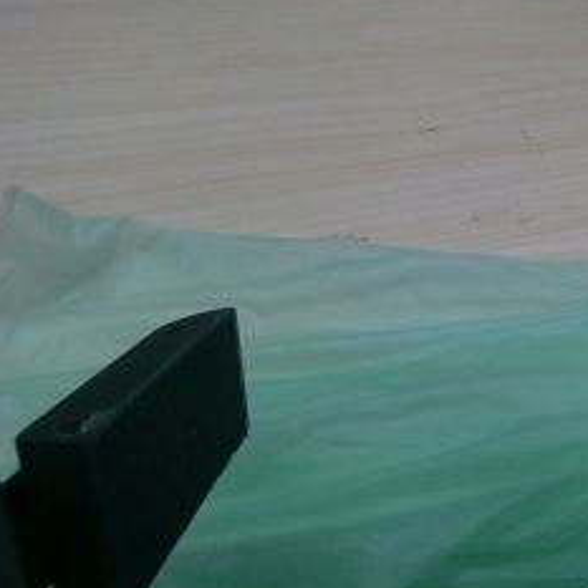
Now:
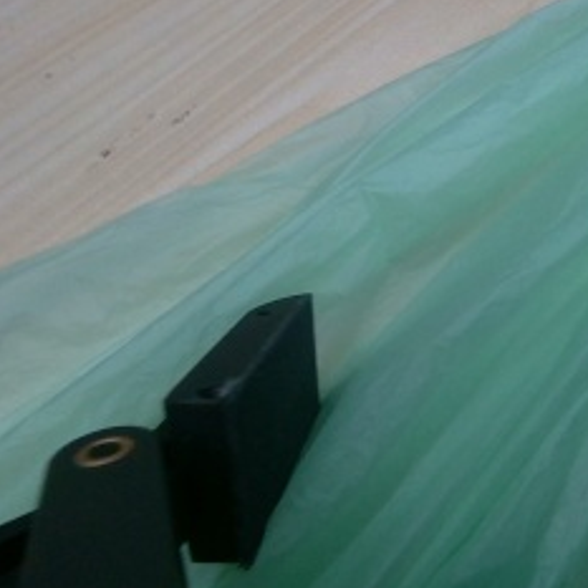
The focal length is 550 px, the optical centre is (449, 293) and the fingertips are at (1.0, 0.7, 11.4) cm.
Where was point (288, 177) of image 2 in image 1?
[578, 283]
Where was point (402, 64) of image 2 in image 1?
out of view
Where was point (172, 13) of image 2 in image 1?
[538, 163]
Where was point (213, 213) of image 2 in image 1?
[527, 279]
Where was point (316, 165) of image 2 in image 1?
out of view
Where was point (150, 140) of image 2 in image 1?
[502, 224]
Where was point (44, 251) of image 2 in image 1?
[427, 251]
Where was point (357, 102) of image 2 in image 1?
out of view
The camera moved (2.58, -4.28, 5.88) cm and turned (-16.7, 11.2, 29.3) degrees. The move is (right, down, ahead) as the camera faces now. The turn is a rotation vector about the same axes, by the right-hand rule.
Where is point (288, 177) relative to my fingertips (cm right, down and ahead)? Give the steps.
In image 1: (578, 283)
Lens distortion: small
Corrected for the turn = (578, 283) rotated by (16.7, -11.2, -29.3) degrees = (413, 88)
Shift in x = 413 - 288 = 125 px
Pixels from centre = 413 - 449 = -36 px
Depth = (focal length * move right - pixels from centre * move ahead) / shift = (550 * 2.58 - (-36) * 5.88) / 125 = (1419 - (-211.68)) / 125 = 1630.68 / 125 = 13.0 cm
Right of the camera = (x - centre x) * depth / focal length = (288 - 449) * 13.0 / 550 = -3.8 cm
Down from the camera = (y - centre y) * depth / focal length = (177 - 293) * 13.0 / 550 = -2.7 cm
Offset = (right, down, depth) - fingertips = (-3.8, -2.7, 13.0) - (1.0, 0.7, 11.4) = (-4.8, -3.4, 1.6) cm
Between the fingers? no
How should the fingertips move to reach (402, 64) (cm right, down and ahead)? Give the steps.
In image 1: out of view, so can't triangulate
Estimated depth: about 15.1 cm
Right of the camera = (x - centre x) * depth / focal length = (402 - 449) * 15.1 / 550 = -1.3 cm
Down from the camera = (y - centre y) * depth / focal length = (64 - 293) * 15.1 / 550 = -6.3 cm
Offset = (right, down, depth) - fingertips = (-1.3, -6.3, 15.1) - (1.0, 0.7, 11.4) = (-2.3, -7.0, 3.7) cm
Between the fingers? no
